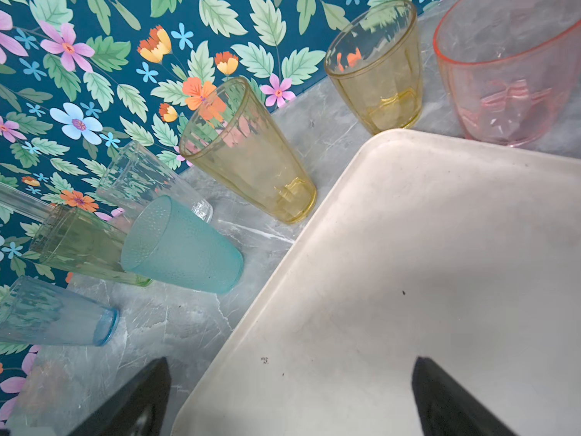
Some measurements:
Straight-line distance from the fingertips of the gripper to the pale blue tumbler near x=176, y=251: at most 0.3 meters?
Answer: Yes.
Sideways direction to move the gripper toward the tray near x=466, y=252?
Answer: right
